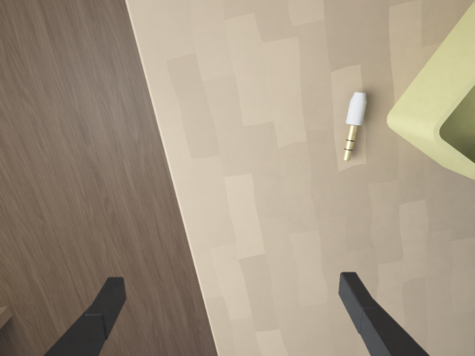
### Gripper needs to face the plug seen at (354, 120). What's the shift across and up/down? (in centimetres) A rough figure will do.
Needs 10 cm to the right and 7 cm up to point at the plug seen at (354, 120).

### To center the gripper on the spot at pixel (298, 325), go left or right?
Confirmed: right.

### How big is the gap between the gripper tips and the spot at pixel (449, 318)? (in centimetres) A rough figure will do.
The gap is 29 cm.

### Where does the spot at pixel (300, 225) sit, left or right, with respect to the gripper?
Right, as far as I can tell.

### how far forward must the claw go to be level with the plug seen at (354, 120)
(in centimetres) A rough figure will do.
Roughly 12 cm.

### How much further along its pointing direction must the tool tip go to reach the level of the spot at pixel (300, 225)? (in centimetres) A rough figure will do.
13 cm or so.

